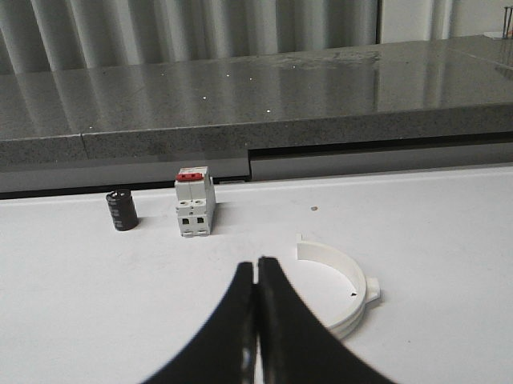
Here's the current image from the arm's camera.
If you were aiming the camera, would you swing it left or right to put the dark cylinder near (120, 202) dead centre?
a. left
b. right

a

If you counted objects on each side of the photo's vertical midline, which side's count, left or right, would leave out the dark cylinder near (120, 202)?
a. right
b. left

a

